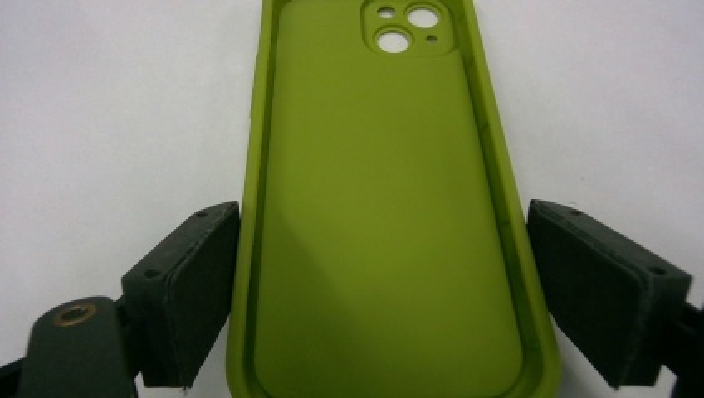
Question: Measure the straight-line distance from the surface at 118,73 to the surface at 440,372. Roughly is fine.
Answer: ~15 centimetres

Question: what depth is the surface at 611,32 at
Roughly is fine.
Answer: ~14 centimetres

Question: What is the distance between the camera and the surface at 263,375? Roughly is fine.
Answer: ~8 centimetres

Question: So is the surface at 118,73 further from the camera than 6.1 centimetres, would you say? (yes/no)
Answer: Yes

